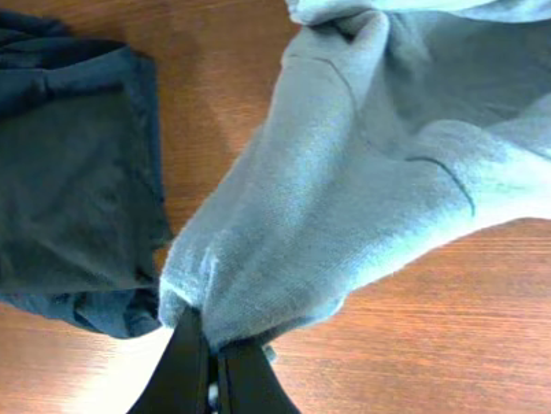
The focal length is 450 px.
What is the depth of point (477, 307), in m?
0.293
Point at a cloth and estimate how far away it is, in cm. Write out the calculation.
Pixel: (21, 77)
Edges: (17, 305), (56, 20)
Size in pixels = sqrt((56 - 17)^2 + (305 - 20)^2) = 288 px
Actual size ≈ 24.9 cm
Distance from the camera = focal length * actual size / size in pixels = 450 * 24.9 / 288 = 38.9 cm
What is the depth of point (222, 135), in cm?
34.9
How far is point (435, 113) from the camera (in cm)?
25.7
